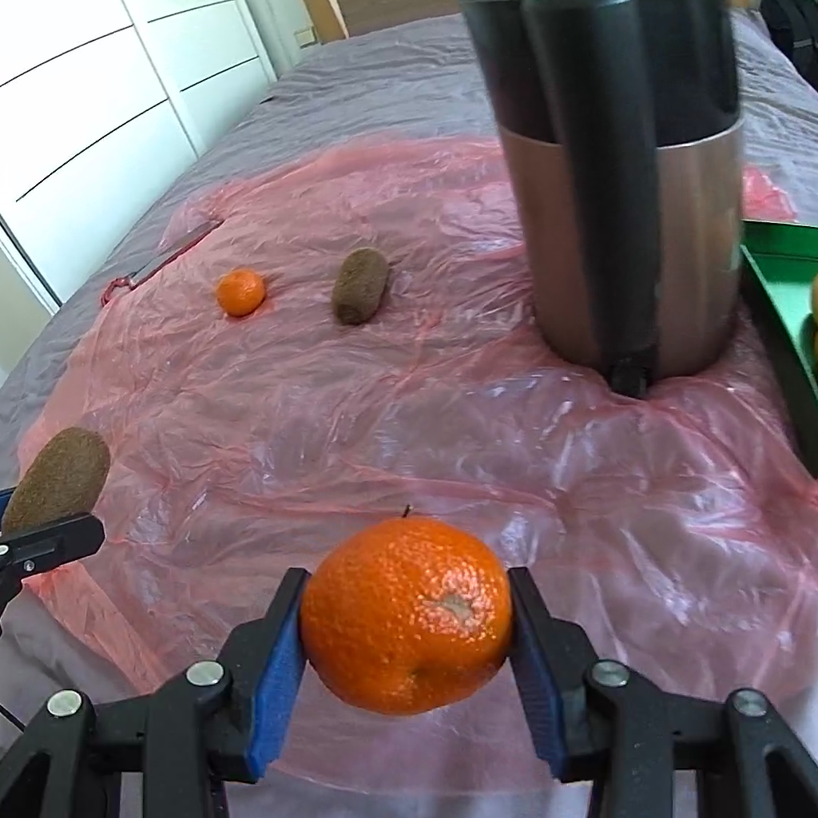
(1) What's the orange mandarin's width?
Solution: 1.8 in.
(2) How far is the orange mandarin from where the picture was taken?
Solution: 3.6 in.
(3) What's the camera depth reading for the green tray?
Solution: 8.1 in.
